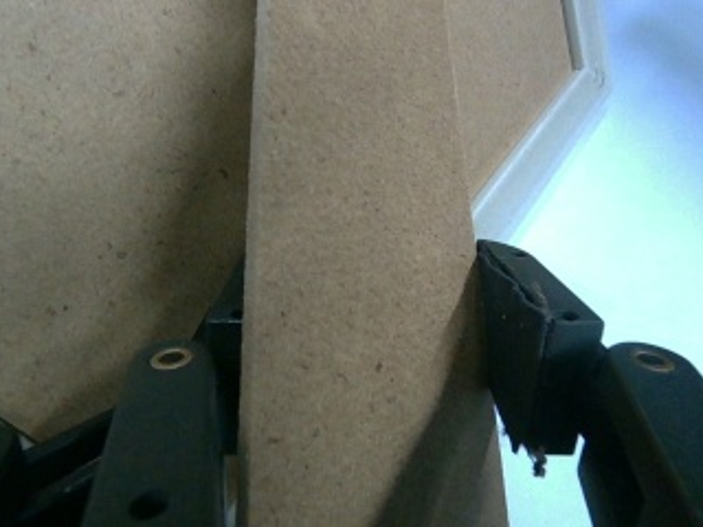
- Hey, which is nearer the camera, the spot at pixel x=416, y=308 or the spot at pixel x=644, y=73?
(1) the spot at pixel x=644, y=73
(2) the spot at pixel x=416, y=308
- 2
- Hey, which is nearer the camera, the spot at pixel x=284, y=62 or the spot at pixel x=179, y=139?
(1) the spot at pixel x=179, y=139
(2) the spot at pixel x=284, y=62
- 2
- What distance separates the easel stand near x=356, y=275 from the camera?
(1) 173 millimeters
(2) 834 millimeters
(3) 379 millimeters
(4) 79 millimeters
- 4
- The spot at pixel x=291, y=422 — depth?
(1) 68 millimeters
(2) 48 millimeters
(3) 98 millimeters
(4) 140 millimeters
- 1
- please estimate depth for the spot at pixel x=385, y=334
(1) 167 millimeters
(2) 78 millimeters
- 2
